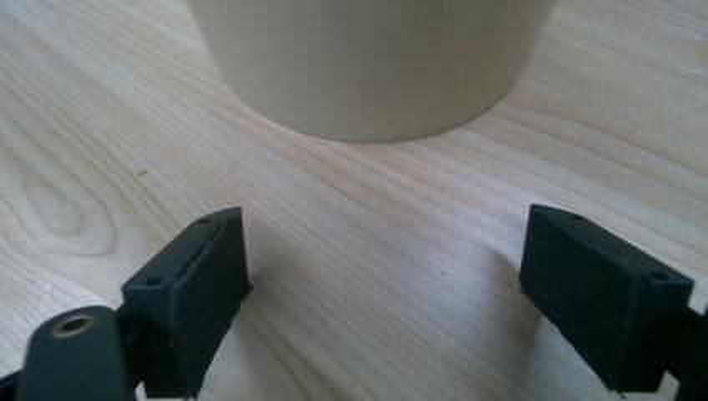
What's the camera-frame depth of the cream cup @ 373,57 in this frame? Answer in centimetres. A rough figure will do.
10 centimetres from the camera.
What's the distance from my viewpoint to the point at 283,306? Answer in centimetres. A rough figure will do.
Looks like 10 centimetres.
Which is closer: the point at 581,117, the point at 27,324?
The point at 27,324 is nearer the lens.
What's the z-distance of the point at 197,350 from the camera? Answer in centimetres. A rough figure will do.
6 centimetres.
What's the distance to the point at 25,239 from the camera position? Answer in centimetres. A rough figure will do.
11 centimetres, roughly.
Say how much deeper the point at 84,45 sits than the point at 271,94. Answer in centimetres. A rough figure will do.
3 centimetres more distance.
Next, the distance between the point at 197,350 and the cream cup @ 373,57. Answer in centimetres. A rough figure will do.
About 8 centimetres apart.
